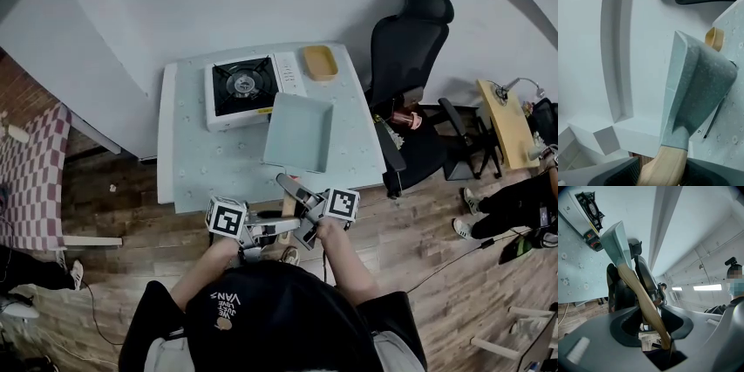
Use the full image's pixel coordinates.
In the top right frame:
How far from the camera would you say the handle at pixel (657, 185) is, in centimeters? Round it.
~5 centimeters
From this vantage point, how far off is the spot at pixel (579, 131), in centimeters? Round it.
~73 centimeters
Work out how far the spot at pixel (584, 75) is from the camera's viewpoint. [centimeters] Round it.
~71 centimeters
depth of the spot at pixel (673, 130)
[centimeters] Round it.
~7 centimeters
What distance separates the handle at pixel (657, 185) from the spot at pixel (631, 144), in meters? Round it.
~0.89 meters
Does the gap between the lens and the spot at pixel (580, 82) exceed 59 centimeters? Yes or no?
yes
